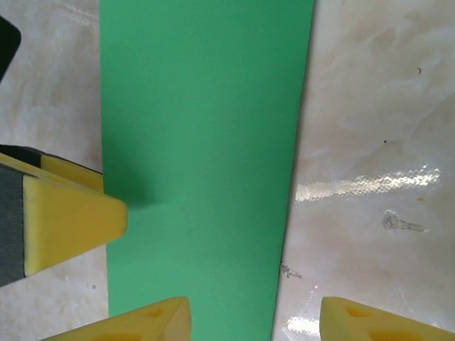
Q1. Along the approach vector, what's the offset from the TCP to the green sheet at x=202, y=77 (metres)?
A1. It's 0.087 metres.

